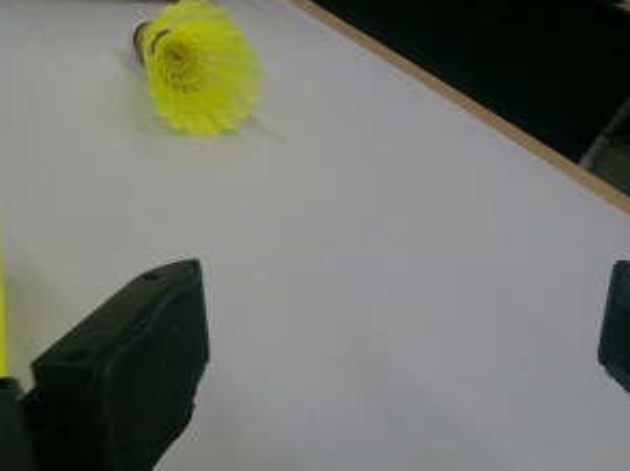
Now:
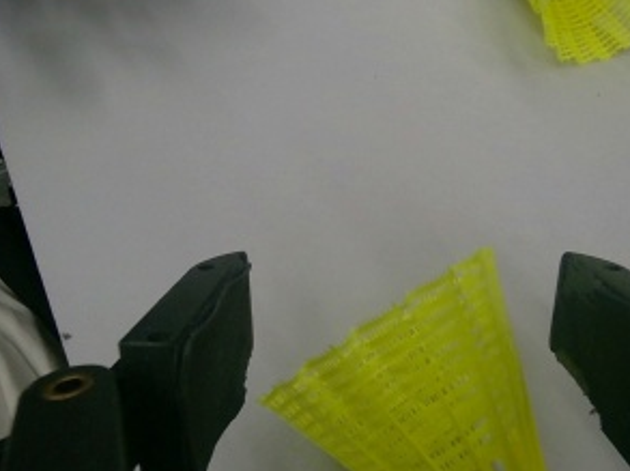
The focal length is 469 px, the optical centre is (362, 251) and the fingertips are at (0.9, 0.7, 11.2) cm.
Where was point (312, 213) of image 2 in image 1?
out of view
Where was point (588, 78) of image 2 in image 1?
[199, 147]
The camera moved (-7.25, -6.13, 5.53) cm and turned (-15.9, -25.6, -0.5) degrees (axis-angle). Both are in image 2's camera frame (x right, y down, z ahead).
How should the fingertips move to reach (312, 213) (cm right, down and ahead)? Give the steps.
In image 1: out of view, so can't triangulate
Depth by eye: about 16.7 cm
Right of the camera = (x - centre x) * depth / focal length = (312 - 362) * 16.7 / 469 = -1.8 cm
Down from the camera = (y - centre y) * depth / focal length = (213 - 251) * 16.7 / 469 = -1.4 cm
From the fingertips = (right, down, depth) - fingertips = (-1.8, -1.4, 16.7) - (0.9, 0.7, 11.2) = (-2.7, -2.1, 5.5) cm
Between the fingers? no
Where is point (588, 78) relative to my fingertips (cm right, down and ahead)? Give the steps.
In image 1: (199, 147)
Lens distortion: small
With the camera's turn undone = (199, 147) rotated by (15.9, 25.6, 0.5) degrees = (412, 5)
Disparity in x = 412 - 588 = -176 px
Pixels from centre = 412 - 362 = 50 px
Depth = (focal length * move right - pixels from centre * move ahead) / disparity = (469 * (-7.25) - 50 * 5.53) / (-176) = (-3400.25 - 276.5) / (-176) = -3676.75 / (-176) = 20.9 cm
Right of the camera = (x - centre x) * depth / focal length = (588 - 362) * 20.9 / 469 = 10.1 cm
Down from the camera = (y - centre y) * depth / focal length = (78 - 251) * 20.9 / 469 = -7.7 cm
From the fingertips = (right, down, depth) - fingertips = (10.1, -7.7, 20.9) - (0.9, 0.7, 11.2) = (9.2, -8.4, 9.7) cm
Between the fingers? no
